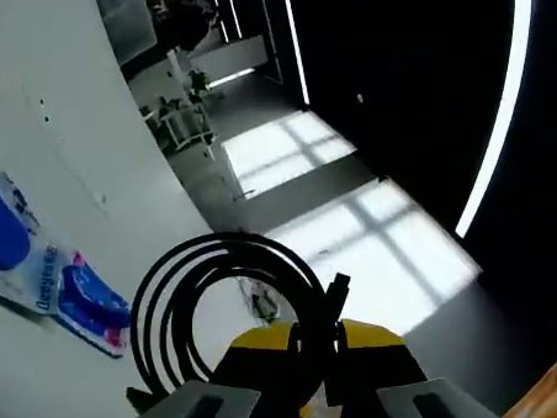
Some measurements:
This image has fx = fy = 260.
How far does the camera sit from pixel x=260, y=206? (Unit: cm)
328.4 cm

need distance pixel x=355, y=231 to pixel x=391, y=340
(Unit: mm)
2780 mm

